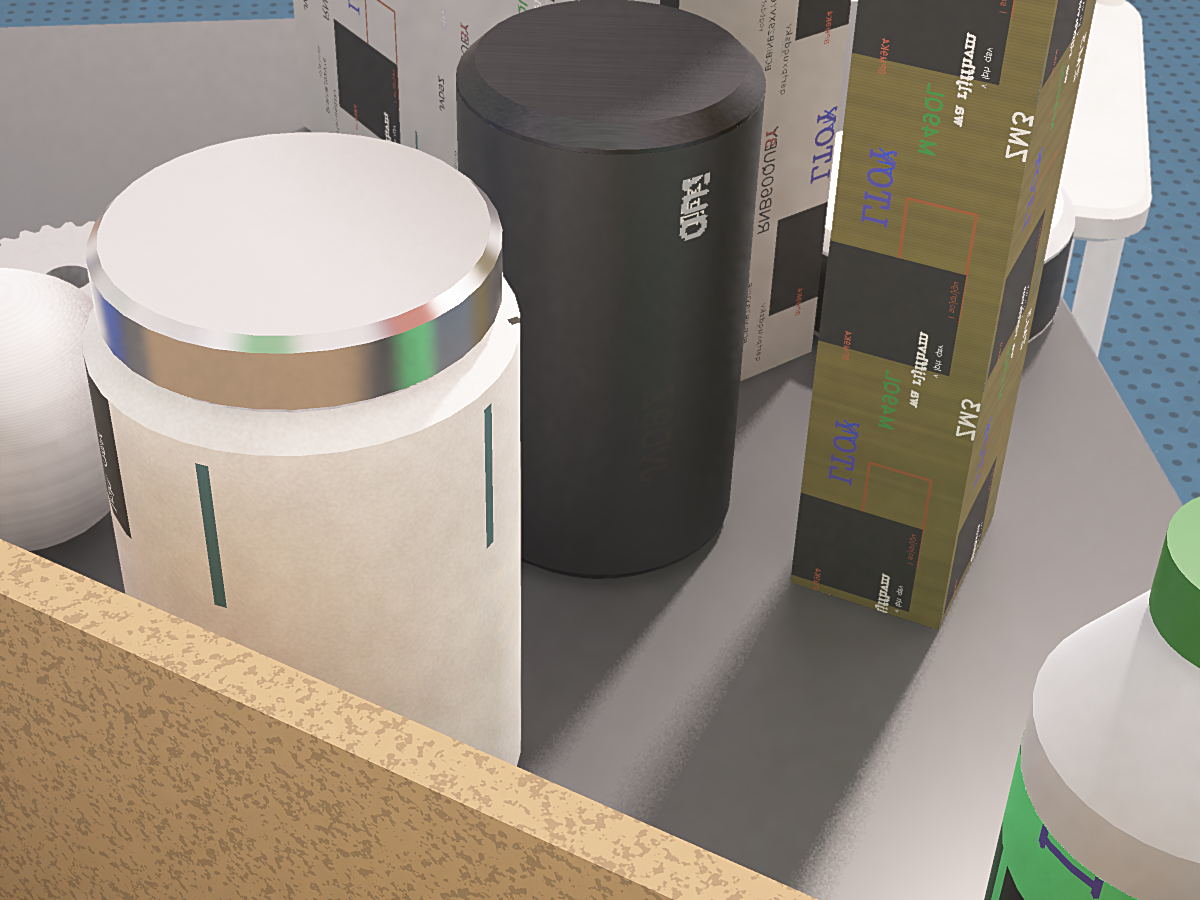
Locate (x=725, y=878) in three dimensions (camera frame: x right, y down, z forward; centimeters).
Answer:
(1.5, 5.2, 22.7)

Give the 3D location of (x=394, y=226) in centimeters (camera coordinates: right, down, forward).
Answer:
(-3.5, -3.8, 32.0)

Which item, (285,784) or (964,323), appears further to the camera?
(964,323)

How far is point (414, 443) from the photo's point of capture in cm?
30.9

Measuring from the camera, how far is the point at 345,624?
32.6 cm

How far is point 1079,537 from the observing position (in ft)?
1.526

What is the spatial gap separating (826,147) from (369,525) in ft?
0.705

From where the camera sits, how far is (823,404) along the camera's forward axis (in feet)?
1.359

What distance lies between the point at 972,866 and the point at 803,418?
15.3 centimetres

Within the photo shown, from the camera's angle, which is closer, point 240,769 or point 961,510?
point 240,769

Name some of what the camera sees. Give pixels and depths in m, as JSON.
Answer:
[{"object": "can", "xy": [619, 267], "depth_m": 0.390}]

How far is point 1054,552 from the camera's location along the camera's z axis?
46.0cm

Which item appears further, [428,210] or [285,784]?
[428,210]

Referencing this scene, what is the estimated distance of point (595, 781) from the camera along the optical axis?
1.305 feet

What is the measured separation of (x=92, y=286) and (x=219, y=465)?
3.7 cm

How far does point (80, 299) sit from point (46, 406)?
0.032 meters

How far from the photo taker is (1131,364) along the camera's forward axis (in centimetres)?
208.7

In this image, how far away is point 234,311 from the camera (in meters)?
0.299
